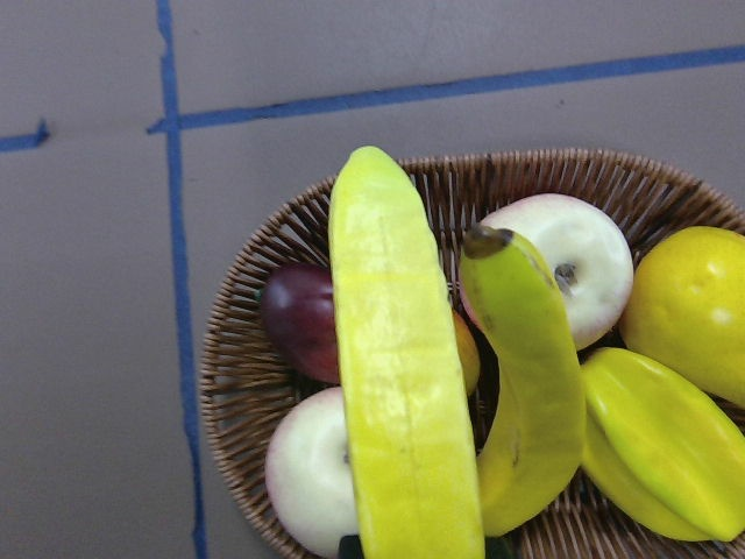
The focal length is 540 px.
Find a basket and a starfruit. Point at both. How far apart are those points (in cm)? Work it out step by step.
Basket: at (250, 315), depth ≈ 30.1 cm
Starfruit: at (659, 441), depth ≈ 24.2 cm
Difference across the image ≈ 20.5 cm
Depth difference = 30.1 - 24.2 = 5.9 cm
Distance = √(difference across the image² + depth difference²) = √(20.5² + 5.9²) = 21.3 cm
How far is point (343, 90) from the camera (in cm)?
33.6
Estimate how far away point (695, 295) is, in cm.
23.6
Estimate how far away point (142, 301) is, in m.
0.340
